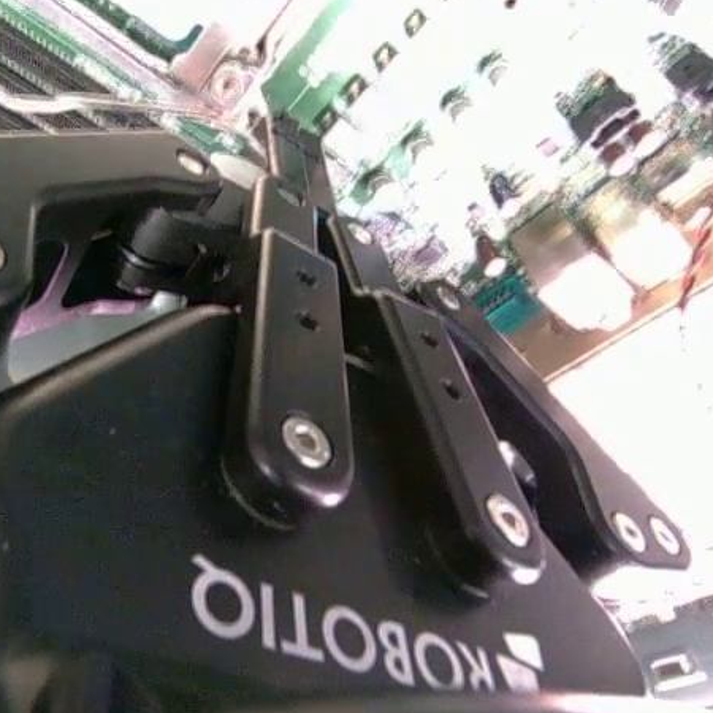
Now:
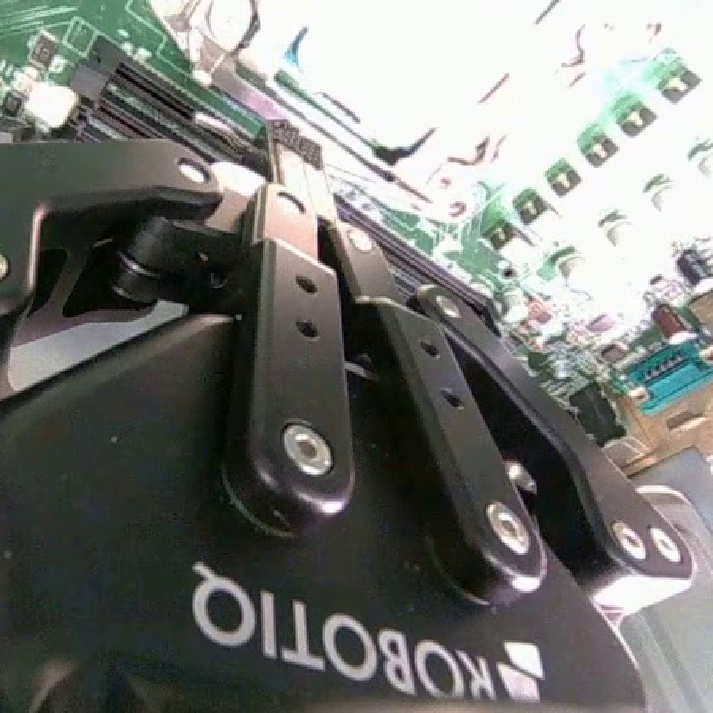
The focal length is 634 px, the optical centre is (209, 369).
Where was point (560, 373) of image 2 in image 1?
hidden
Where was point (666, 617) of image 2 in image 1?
hidden
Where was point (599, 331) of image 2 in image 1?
[426, 264]
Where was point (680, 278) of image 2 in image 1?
[493, 203]
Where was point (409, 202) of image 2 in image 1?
[201, 109]
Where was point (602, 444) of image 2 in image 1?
hidden
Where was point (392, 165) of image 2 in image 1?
[171, 65]
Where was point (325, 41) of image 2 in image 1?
out of view
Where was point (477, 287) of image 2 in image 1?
hidden
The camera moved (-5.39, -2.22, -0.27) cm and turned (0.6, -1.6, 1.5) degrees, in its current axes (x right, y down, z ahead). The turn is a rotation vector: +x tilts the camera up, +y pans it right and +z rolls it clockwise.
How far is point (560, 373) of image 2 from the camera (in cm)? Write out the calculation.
In image 1: hidden, so can't triangulate
Depth by eye ≈ 22.3 cm
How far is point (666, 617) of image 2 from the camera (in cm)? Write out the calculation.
In image 1: hidden, so can't triangulate
Depth by eye ≈ 17.5 cm
